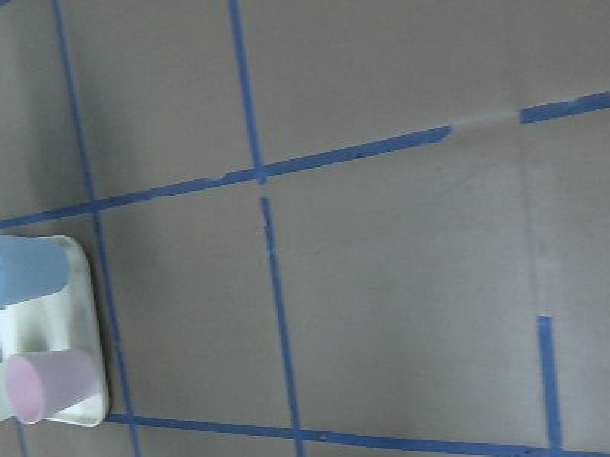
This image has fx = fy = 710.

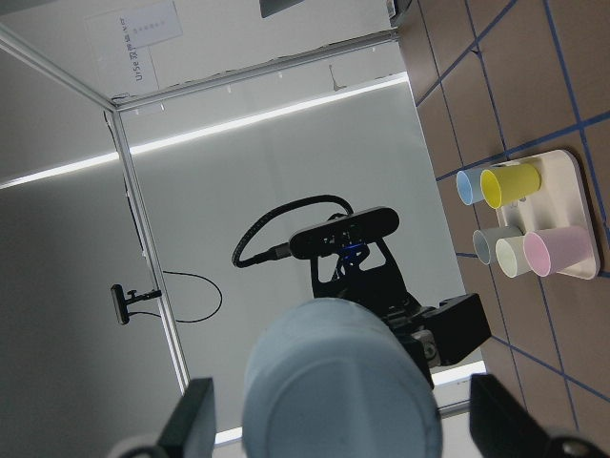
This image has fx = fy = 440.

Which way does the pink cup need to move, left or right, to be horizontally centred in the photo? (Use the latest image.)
left
